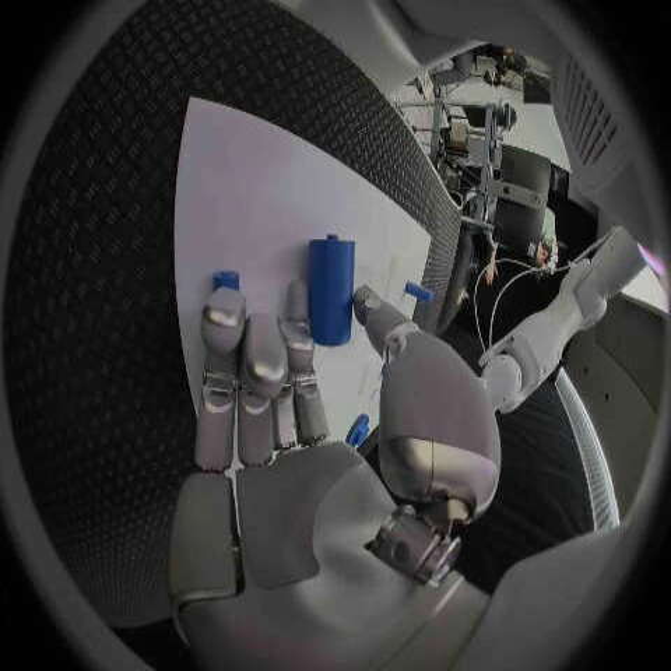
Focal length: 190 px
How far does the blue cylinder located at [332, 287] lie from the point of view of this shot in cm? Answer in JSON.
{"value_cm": 12.5}
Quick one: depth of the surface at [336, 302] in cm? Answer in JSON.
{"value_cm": 12.9}
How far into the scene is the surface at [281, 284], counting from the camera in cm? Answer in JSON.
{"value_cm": 12.8}
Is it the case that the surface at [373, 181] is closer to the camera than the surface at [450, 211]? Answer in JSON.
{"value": true}
